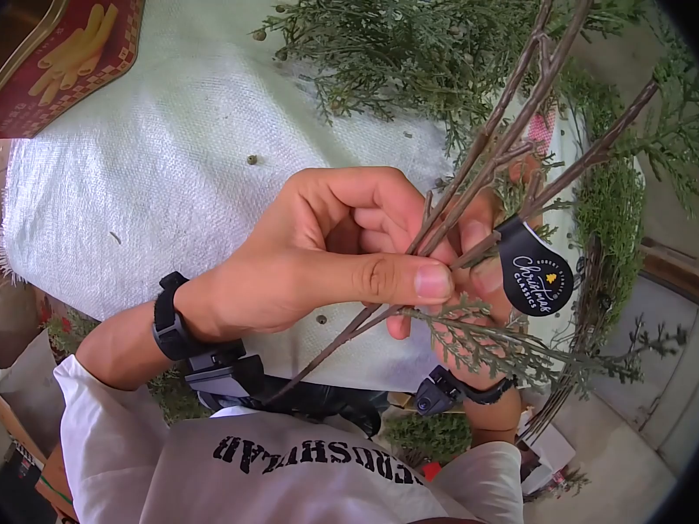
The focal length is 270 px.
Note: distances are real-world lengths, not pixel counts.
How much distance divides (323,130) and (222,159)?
7.8 cm

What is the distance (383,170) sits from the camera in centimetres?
11.7

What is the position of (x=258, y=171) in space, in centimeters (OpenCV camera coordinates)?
(-6.6, -6.7, 18.2)

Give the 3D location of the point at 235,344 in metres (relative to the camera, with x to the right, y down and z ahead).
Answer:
(-0.087, 0.065, 0.188)

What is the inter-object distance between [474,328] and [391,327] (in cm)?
4.3

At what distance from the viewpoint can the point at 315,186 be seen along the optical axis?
0.408 ft

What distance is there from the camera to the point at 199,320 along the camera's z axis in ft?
0.472

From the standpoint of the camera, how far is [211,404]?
356 millimetres

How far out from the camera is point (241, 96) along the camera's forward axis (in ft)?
0.502

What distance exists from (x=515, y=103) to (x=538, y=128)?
0.037 metres

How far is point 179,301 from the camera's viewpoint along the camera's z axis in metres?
0.144

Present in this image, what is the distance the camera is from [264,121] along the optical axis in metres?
0.161

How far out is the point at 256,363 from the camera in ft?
0.601

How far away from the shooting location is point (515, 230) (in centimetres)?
7.1

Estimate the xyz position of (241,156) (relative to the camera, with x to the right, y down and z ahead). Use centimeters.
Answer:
(-7.9, -7.8, 17.6)
